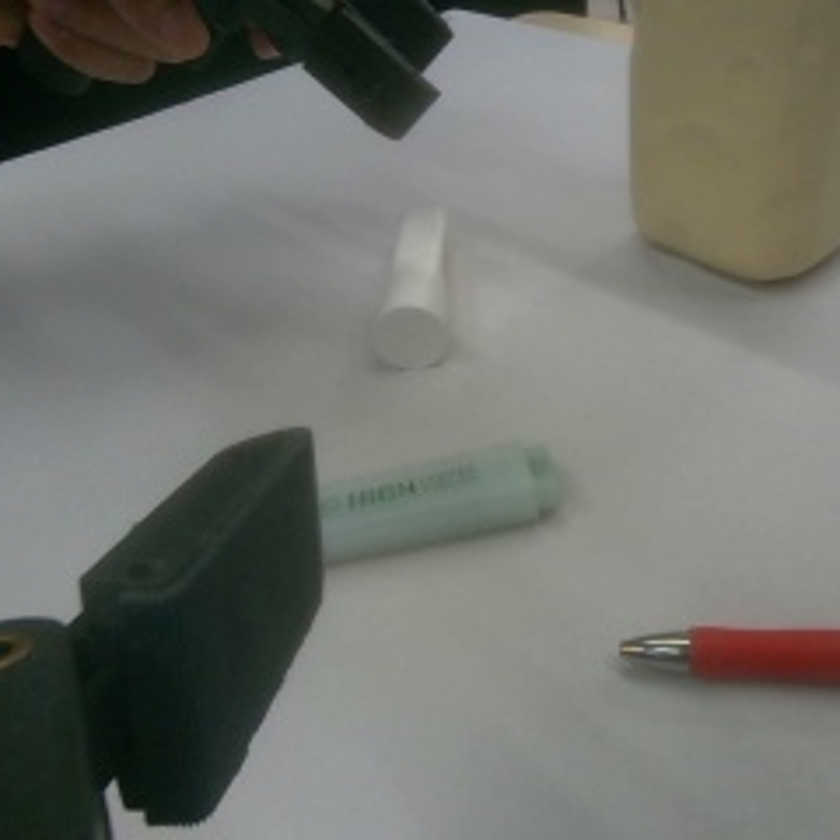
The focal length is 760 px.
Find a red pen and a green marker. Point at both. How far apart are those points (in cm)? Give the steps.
Red pen: at (778, 652), depth ~ 17.3 cm
Green marker: at (432, 502), depth ~ 21.0 cm
Difference across the image ~ 8.8 cm
Depth difference = 21.0 - 17.3 = 3.7 cm
Total distance = sqrt(difference across the image**2 + depth difference**2) = sqrt(8.8**2 + 3.7**2) = 9.5 cm
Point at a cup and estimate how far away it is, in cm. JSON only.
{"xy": [775, 120], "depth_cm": 24.9}
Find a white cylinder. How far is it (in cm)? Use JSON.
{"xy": [414, 292], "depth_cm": 27.1}
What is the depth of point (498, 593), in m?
0.20
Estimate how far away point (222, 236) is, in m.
0.37
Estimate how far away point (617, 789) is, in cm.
16.2
